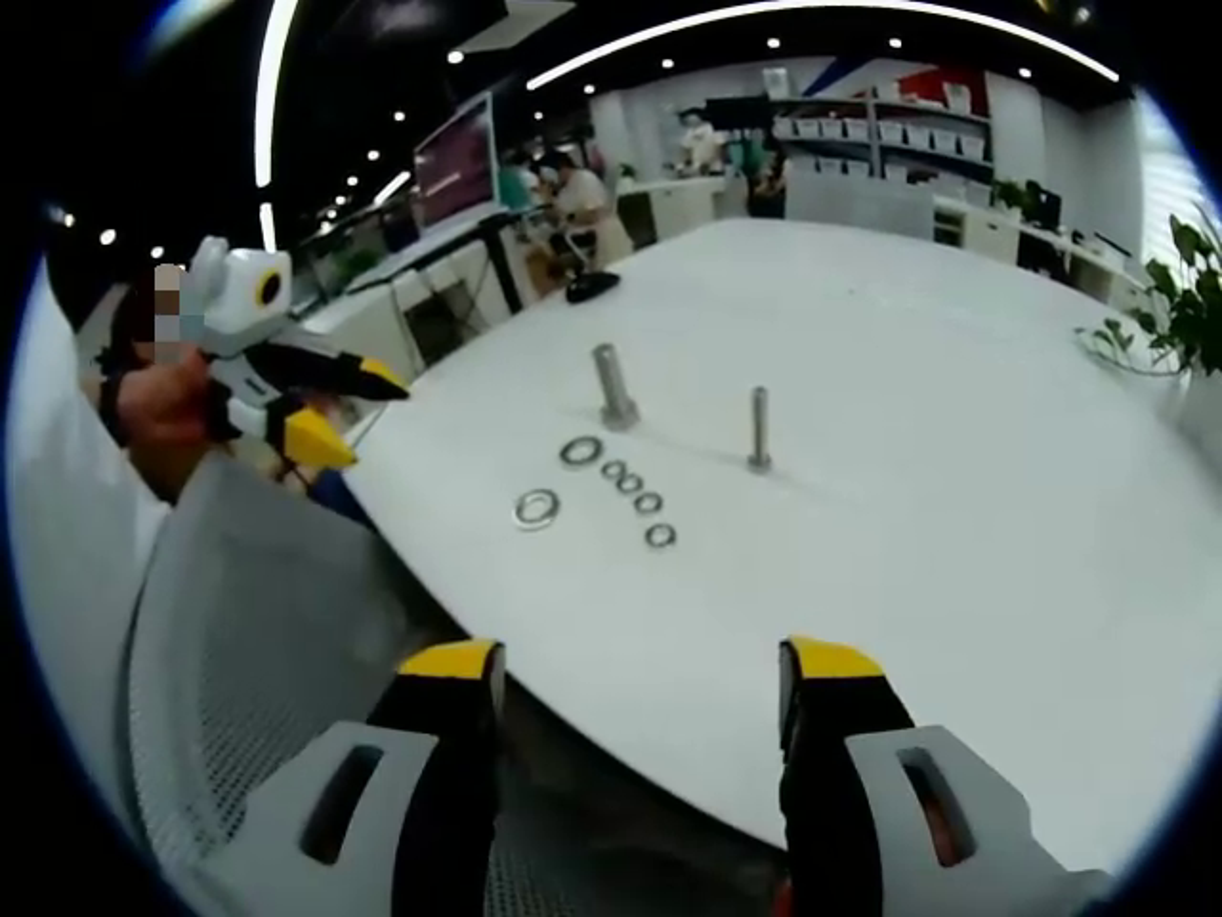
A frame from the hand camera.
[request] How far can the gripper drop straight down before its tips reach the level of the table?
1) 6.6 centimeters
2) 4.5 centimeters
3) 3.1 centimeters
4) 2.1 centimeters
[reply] 1) 6.6 centimeters
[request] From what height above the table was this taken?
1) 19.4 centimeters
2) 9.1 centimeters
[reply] 1) 19.4 centimeters
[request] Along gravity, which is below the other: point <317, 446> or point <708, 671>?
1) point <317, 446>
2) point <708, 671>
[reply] 2) point <708, 671>
